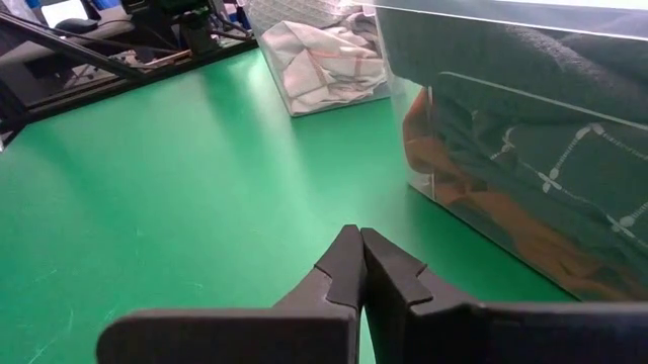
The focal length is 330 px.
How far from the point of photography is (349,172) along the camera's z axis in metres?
0.309

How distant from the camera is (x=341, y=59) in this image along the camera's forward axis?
1.181ft

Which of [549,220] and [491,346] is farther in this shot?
[549,220]

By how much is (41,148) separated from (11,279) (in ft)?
1.083

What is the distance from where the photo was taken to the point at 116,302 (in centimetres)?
25.1

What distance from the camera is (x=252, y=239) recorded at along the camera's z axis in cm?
27.1

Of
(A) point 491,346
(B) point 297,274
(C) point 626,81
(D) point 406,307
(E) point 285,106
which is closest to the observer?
(A) point 491,346

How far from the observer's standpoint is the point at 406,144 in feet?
0.796

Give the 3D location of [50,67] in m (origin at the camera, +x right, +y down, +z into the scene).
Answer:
(-0.837, -0.350, 0.977)

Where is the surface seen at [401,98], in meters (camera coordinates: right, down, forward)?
(0.049, -0.056, 0.217)

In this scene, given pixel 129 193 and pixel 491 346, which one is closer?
pixel 491 346

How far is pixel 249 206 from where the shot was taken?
0.992 ft

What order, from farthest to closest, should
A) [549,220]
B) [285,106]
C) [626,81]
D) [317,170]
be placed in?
[285,106]
[317,170]
[549,220]
[626,81]

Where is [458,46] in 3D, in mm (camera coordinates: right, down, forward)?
(60, -63, 149)

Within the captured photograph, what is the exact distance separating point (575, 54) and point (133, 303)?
301mm

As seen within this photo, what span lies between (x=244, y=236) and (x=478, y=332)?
0.836ft

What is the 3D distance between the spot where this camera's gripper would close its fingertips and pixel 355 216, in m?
0.157

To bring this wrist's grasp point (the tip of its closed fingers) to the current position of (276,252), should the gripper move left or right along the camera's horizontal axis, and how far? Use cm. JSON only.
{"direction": "left", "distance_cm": 5.0}

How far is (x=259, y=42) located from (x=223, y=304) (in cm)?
26.4

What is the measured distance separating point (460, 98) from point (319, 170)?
17.4 centimetres

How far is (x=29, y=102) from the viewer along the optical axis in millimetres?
687

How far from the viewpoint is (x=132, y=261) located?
28.1 centimetres

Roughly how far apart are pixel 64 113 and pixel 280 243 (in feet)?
2.117

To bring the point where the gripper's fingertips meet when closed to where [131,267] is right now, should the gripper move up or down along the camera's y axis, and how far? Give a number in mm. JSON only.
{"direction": "down", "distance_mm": 53}

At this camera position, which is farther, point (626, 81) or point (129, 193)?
point (129, 193)

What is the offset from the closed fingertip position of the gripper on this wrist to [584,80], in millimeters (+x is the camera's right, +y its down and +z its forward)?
(79, -55, 4)

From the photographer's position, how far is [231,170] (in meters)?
0.356
